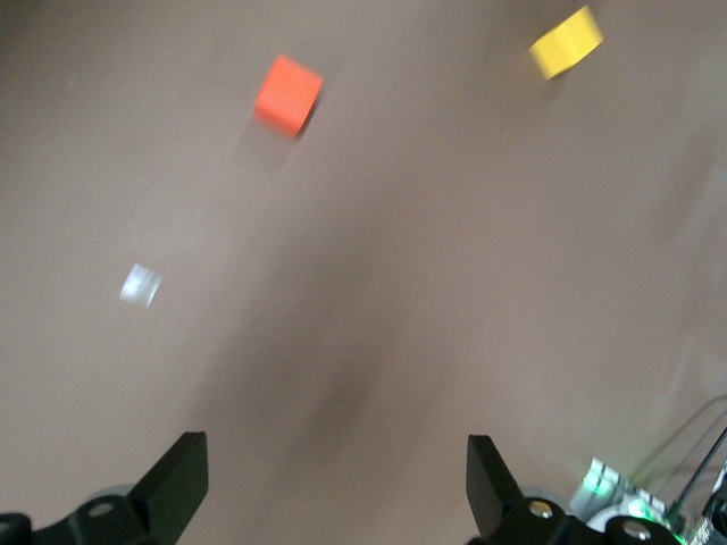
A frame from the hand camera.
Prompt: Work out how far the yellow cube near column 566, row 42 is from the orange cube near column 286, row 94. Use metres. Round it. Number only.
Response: 0.36

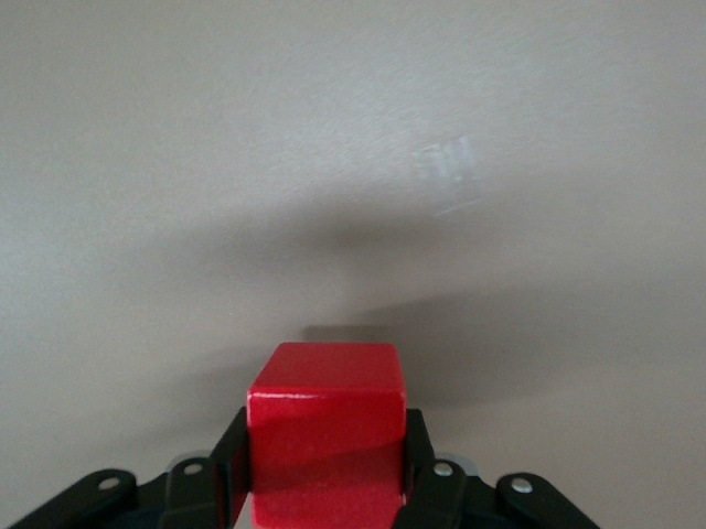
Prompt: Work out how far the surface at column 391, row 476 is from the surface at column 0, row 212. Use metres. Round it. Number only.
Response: 0.21

